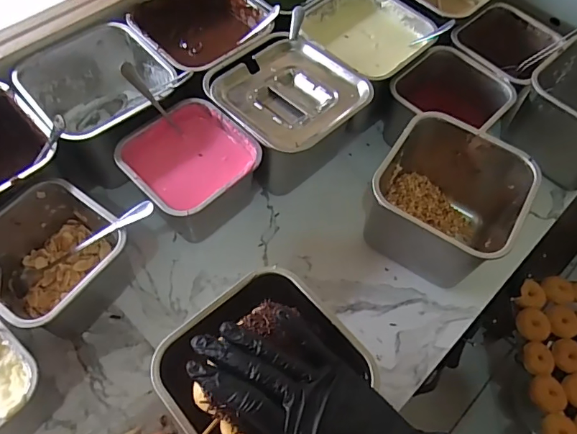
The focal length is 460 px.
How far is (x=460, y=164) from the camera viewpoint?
0.511m

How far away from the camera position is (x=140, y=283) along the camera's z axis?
1.614ft

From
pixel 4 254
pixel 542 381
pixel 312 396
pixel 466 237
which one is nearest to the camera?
pixel 312 396

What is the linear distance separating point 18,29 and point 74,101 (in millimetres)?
93

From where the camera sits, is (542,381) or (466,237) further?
(542,381)

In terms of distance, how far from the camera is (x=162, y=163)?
1.556 ft

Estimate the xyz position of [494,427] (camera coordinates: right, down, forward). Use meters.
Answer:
(0.556, 0.567, 1.253)

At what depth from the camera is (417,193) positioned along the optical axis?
543mm

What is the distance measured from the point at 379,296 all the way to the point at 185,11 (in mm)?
411

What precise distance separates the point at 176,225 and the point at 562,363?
919 mm

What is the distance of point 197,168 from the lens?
48.2 centimetres

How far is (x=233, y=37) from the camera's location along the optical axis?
0.581 meters

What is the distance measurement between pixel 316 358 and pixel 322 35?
40.4 cm

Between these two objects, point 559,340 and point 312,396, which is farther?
point 559,340

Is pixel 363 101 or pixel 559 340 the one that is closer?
pixel 363 101

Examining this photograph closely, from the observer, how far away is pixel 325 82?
0.498m

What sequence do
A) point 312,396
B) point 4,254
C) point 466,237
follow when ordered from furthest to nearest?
point 466,237, point 4,254, point 312,396

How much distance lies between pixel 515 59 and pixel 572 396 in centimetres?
73.1

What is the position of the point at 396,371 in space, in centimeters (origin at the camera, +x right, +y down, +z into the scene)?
(10.7, 15.3, 46.1)

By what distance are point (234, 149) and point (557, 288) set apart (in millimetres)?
919

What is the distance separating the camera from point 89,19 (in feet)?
1.698

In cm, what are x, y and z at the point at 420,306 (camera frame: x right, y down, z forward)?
(14.1, 9.5, 49.7)

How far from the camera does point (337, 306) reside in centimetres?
49.1
